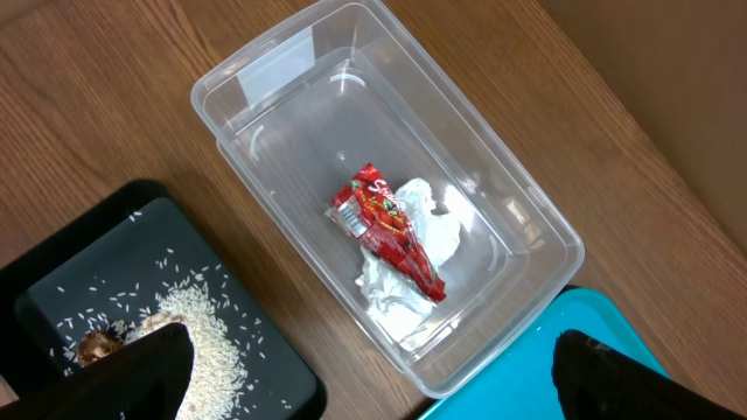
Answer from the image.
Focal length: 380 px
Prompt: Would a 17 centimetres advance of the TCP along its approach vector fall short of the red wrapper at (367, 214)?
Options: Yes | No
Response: Yes

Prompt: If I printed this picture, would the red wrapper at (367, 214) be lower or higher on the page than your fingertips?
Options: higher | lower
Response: higher

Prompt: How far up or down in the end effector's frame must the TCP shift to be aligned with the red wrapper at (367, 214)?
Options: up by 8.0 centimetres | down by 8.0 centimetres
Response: down by 8.0 centimetres

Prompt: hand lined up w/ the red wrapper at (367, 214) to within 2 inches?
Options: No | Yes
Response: No

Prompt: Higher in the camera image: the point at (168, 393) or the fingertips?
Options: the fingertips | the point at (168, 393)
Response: the fingertips

